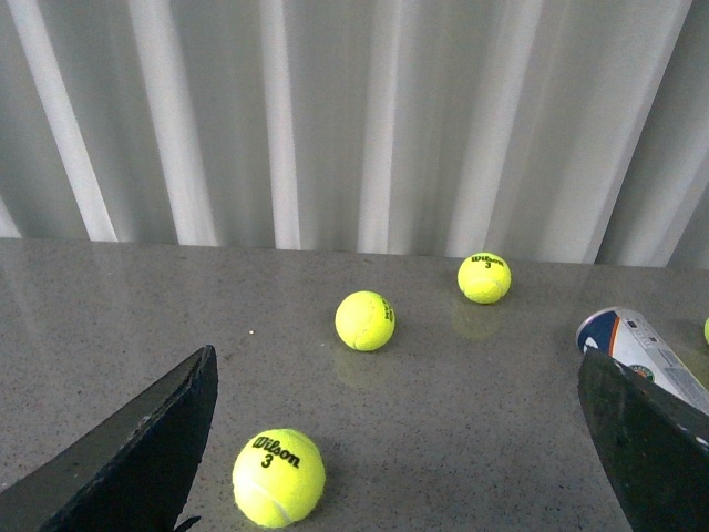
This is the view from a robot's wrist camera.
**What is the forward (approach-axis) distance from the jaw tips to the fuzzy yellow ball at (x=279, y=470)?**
It's 11.8cm.

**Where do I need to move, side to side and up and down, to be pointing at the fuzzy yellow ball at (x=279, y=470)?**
You'd go 6.0cm left and 20.1cm down.

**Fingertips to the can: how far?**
I estimate 41.3cm.

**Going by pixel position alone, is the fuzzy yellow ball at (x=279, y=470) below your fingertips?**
Yes.

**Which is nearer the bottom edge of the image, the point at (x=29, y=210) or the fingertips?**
The fingertips are closer to the bottom edge than the point at (x=29, y=210).

